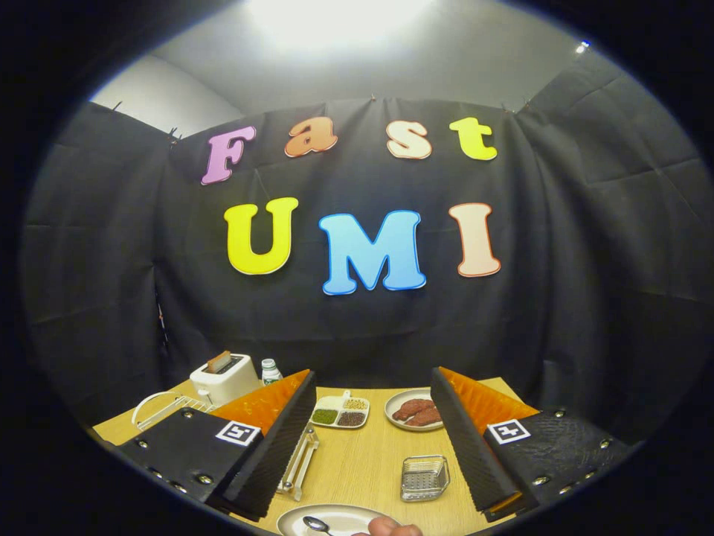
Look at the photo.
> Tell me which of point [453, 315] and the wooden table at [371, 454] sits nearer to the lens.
the wooden table at [371, 454]
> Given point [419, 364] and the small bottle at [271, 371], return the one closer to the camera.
the small bottle at [271, 371]
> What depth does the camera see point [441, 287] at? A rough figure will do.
about 800 mm
